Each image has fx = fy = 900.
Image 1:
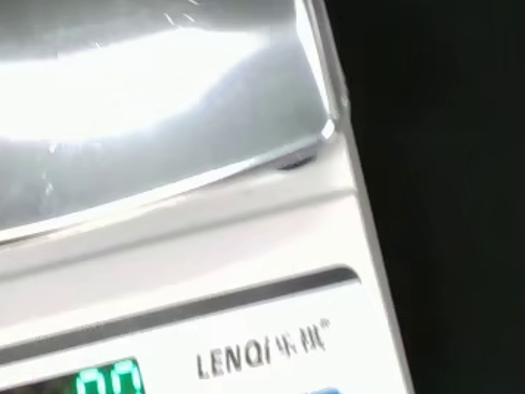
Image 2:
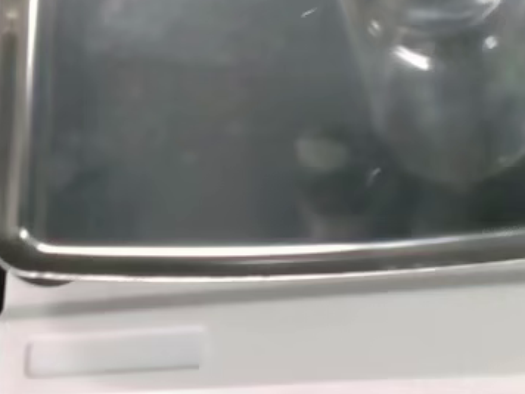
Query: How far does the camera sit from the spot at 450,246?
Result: Approximately 0.168 meters
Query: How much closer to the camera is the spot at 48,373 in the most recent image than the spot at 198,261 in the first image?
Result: 0.096 meters
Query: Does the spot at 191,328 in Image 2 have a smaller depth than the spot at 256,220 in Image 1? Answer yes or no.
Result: Yes
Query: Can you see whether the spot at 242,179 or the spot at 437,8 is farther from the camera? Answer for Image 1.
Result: The spot at 437,8
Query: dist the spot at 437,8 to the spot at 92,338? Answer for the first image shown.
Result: Approximately 0.181 meters
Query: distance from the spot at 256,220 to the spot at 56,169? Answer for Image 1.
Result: Approximately 0.070 meters
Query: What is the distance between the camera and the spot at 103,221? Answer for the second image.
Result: Approximately 0.190 meters
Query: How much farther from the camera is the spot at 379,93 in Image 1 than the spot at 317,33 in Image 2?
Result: 0.158 meters
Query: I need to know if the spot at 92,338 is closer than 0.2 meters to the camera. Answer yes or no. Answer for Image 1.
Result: No
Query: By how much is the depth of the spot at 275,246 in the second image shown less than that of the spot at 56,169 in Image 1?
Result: 0.130 meters
